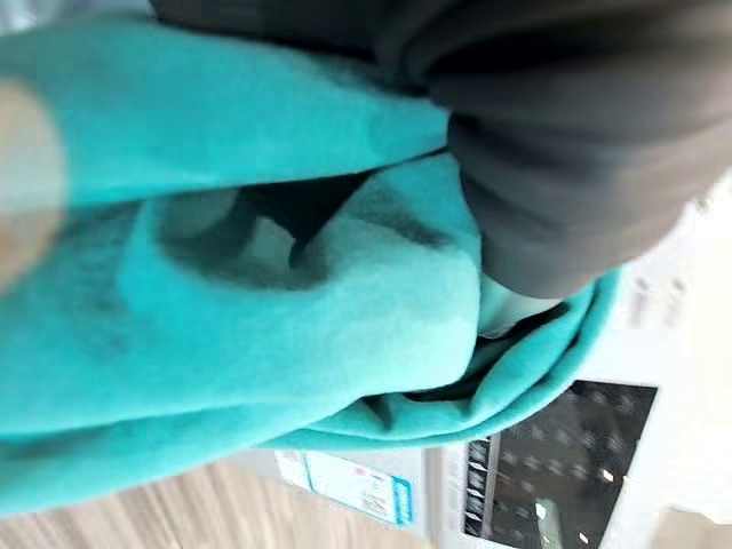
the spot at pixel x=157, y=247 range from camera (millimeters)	67
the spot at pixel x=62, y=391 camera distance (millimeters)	65
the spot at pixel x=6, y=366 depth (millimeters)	60
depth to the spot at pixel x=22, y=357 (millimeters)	61
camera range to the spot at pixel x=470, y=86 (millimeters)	58
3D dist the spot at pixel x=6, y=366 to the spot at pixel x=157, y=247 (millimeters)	31
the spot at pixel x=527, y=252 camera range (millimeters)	77
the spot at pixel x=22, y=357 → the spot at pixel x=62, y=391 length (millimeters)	9
